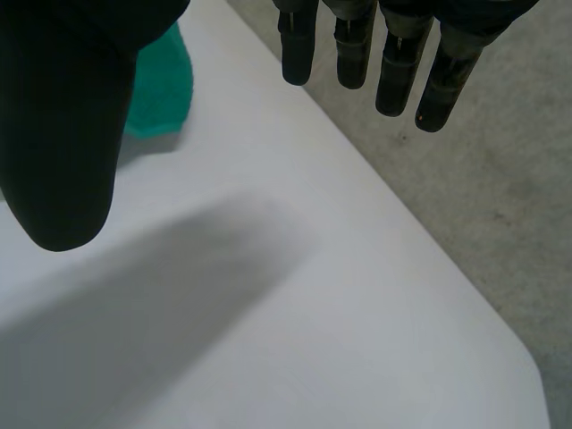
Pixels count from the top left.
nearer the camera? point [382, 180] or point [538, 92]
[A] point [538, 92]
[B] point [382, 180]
[A] point [538, 92]
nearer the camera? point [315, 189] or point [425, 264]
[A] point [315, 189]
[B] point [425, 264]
[A] point [315, 189]
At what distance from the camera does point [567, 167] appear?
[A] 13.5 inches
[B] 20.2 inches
[B] 20.2 inches
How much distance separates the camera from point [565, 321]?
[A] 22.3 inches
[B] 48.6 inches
[A] 22.3 inches
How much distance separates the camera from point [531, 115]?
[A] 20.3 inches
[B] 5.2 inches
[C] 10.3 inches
[A] 20.3 inches
